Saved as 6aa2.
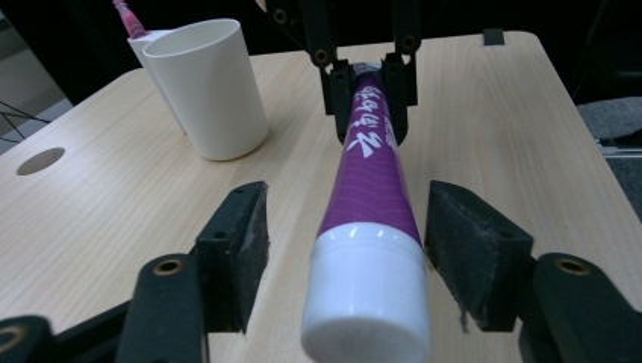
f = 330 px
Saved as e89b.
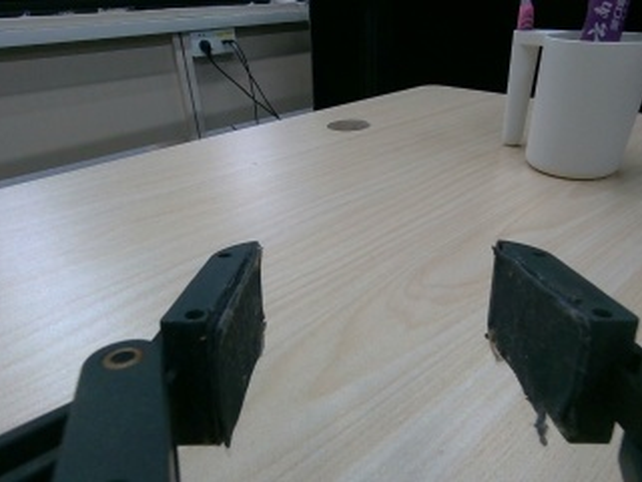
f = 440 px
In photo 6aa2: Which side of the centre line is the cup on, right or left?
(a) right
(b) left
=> (b)
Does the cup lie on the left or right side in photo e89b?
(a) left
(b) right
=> (b)
